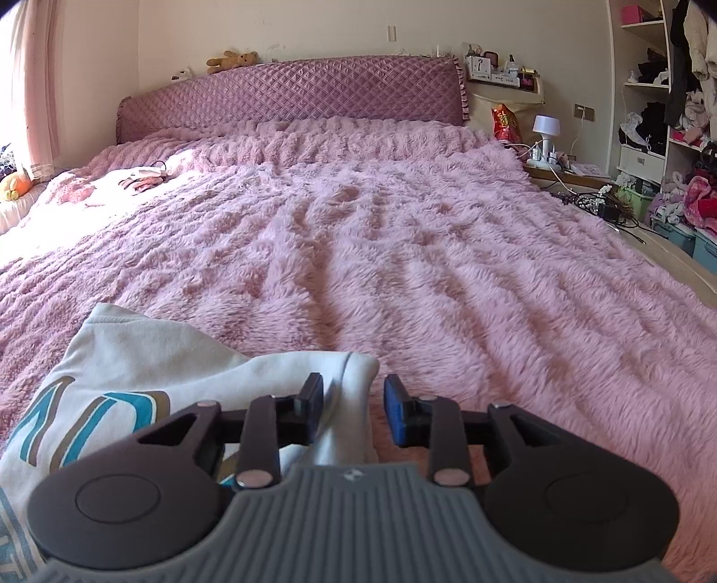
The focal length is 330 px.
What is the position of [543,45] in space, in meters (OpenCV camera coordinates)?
(1.121, -1.503, 1.303)

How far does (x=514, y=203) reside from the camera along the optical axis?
0.56 meters

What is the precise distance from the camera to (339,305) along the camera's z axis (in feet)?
0.93

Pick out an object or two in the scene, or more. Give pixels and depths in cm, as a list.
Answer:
- nightstand (580, 179): 88.0 cm
- quilted purple headboard (291, 94): 140.7 cm

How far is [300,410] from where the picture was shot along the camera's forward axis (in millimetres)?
96

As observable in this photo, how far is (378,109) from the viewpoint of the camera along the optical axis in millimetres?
1403

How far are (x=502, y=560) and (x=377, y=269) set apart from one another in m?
0.31

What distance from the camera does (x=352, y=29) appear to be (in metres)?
1.41

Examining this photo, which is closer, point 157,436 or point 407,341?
point 157,436

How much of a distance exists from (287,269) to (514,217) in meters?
0.37

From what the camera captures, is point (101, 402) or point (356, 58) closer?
point (101, 402)

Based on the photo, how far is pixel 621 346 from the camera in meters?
0.20

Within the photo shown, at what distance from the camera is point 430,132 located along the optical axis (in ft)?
3.66

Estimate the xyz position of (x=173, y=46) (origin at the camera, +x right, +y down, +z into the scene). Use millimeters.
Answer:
(-1139, -1603, 1427)

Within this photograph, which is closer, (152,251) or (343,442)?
(343,442)

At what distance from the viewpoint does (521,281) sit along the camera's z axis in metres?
0.31

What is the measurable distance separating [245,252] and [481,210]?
1.224 feet

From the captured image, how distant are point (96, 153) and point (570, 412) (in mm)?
2153
